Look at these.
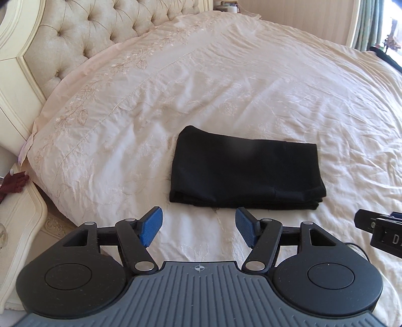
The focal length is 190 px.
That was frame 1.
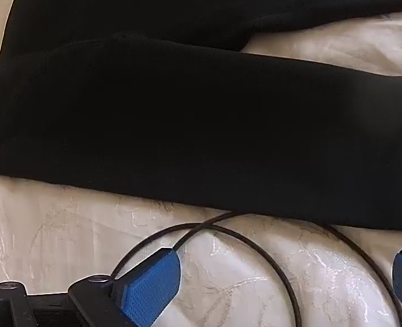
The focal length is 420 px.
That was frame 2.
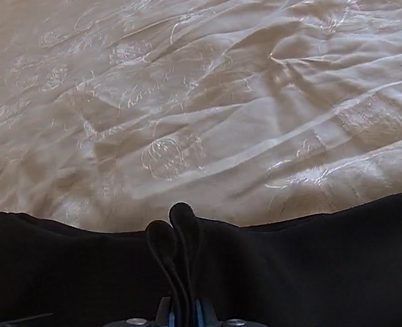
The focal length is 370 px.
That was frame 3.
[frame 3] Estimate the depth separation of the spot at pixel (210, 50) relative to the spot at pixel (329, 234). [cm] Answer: about 16.0 centimetres
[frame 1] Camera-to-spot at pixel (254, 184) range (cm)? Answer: about 33.3 centimetres
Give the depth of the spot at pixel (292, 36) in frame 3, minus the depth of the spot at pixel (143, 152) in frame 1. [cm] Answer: -9.3 centimetres
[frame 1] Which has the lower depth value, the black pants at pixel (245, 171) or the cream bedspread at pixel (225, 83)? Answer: the black pants
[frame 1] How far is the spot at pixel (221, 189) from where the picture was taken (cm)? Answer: about 33.3 centimetres
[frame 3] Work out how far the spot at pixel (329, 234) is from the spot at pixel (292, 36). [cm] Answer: about 20.8 centimetres
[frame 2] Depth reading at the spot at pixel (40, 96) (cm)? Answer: about 39.1 centimetres
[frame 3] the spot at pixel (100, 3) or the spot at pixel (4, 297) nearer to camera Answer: the spot at pixel (4, 297)
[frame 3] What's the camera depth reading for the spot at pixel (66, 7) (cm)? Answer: about 64.2 centimetres
